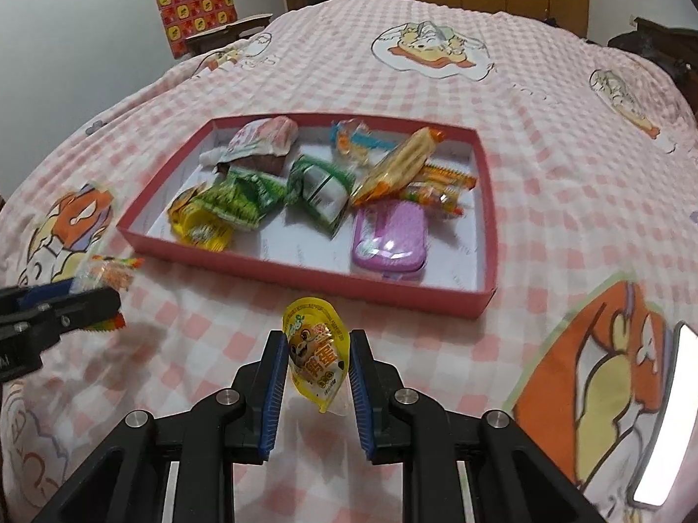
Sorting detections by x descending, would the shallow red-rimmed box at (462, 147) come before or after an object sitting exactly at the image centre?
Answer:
before
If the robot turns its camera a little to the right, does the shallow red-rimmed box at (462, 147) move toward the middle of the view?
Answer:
yes
